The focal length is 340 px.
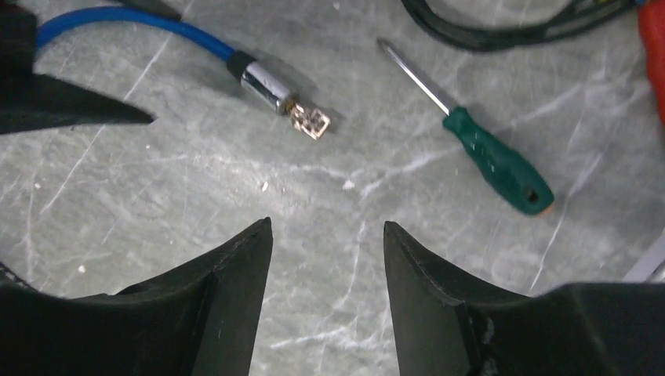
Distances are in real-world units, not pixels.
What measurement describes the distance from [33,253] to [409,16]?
49.5 cm

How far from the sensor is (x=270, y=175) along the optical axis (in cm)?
29.2

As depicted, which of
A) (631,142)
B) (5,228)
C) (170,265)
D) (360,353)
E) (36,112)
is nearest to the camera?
(36,112)

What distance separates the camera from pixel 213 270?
0.09m

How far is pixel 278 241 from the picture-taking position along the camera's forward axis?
11.86 inches

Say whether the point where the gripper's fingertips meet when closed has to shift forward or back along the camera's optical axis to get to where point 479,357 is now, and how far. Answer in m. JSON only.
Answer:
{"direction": "back", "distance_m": 0.095}

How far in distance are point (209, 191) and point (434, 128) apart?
20.5 centimetres

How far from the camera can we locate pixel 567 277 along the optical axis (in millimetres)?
237

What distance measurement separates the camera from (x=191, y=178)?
1.040 feet

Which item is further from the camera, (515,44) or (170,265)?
(170,265)

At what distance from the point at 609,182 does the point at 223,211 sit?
0.30 m

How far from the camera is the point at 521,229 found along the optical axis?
24.1 centimetres

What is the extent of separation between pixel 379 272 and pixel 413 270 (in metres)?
0.20

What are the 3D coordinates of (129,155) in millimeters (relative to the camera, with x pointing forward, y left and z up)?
(335, 208, 31)

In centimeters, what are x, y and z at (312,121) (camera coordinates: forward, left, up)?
(27.1, 2.1, 5.1)

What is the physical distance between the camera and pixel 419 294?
0.261 ft

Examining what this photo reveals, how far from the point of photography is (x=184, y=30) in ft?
0.93

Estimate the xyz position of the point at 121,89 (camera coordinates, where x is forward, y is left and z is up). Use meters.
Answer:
(0.323, 0.208, 0.093)

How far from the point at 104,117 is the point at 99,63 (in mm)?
153

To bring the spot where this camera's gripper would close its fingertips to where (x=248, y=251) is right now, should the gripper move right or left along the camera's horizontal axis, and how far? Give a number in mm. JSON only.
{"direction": "left", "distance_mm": 24}

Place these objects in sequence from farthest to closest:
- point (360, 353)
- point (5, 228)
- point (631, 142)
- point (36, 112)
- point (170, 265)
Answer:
point (5, 228) > point (170, 265) > point (360, 353) > point (631, 142) > point (36, 112)

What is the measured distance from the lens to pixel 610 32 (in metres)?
0.20

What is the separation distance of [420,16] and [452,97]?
2.32 inches

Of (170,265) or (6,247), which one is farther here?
(6,247)

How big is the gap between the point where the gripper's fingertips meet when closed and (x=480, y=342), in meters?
0.10

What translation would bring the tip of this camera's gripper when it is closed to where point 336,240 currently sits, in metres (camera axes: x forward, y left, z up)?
(0.135, -0.004, -0.026)

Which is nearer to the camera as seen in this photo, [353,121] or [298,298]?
[353,121]
